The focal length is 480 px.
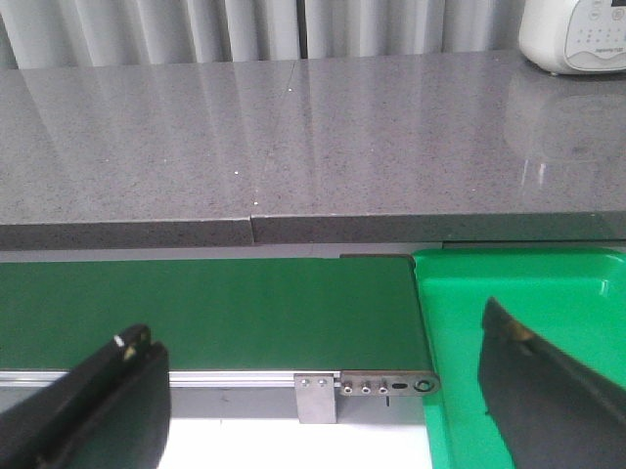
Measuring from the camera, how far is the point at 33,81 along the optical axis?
1033 millimetres

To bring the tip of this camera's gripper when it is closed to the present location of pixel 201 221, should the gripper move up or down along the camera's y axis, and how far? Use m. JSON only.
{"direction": "up", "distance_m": 0.034}

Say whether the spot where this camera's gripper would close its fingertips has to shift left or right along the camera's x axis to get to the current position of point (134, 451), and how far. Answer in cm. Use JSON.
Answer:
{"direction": "left", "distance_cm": 3.9}

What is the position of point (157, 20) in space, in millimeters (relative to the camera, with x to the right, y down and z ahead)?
(-332, -445, 1063)

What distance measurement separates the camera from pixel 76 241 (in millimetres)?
579

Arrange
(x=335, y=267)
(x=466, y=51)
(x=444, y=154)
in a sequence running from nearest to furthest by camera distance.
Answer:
(x=335, y=267) < (x=444, y=154) < (x=466, y=51)

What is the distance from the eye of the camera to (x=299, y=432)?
43.4 cm

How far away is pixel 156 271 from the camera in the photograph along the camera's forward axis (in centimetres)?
51.7

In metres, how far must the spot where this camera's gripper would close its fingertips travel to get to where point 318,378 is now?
0.302

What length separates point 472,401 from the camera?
0.448 metres

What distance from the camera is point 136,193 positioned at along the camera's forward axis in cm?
61.3

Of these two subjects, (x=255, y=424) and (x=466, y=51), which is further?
(x=466, y=51)

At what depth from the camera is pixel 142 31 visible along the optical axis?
42.56 inches

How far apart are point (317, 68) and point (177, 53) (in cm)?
34.5

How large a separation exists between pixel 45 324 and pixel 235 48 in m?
0.804

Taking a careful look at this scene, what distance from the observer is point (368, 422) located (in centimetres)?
43.8

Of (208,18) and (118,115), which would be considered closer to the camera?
(118,115)

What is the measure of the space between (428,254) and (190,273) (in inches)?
10.86

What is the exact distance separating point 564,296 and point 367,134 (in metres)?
0.343

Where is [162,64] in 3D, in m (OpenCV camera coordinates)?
(-0.331, -0.356, 1.090)

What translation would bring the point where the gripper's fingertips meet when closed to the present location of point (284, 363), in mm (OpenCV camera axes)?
(-25, 88, 295)

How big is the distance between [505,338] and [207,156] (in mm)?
629

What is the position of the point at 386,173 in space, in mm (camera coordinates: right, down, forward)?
(99, -64, 619)

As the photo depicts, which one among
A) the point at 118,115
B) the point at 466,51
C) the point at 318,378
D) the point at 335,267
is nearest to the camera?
the point at 318,378

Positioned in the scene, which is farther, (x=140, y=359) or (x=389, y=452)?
(x=389, y=452)

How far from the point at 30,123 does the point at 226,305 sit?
0.594m

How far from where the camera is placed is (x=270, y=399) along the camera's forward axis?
46.4 cm
